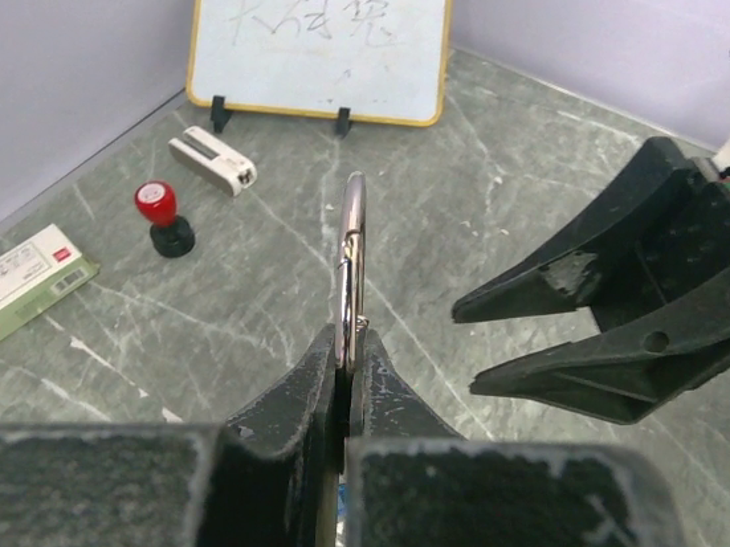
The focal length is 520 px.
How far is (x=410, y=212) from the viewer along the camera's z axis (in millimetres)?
558

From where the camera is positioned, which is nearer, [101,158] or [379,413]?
[379,413]

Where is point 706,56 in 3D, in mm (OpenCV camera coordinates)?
(408, -259, 606)

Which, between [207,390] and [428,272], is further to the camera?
[428,272]

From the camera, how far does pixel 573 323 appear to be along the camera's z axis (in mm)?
485

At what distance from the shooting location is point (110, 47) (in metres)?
0.577

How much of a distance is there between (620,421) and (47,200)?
0.598 m

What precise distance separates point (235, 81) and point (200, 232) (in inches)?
7.68

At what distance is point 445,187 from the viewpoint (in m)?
0.579

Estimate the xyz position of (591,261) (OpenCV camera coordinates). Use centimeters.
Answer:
(10.6, -0.6, 24.0)

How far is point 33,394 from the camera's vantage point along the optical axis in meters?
0.440

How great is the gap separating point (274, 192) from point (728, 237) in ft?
1.487

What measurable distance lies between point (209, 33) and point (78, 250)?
302 mm

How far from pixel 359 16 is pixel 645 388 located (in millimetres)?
540

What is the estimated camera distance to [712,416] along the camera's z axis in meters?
0.435

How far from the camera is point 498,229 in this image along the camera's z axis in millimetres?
547

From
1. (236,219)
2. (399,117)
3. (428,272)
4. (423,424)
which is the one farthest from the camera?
(399,117)

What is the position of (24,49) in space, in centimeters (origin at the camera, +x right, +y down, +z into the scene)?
(-32.8, -21.6, 50.2)

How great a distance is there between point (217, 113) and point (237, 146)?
42mm

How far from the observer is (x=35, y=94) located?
53.2cm

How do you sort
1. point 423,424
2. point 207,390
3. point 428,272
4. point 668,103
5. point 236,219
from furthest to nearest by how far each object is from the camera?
point 668,103
point 236,219
point 428,272
point 207,390
point 423,424

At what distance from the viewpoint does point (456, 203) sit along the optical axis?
22.31 inches

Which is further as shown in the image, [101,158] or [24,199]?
[101,158]
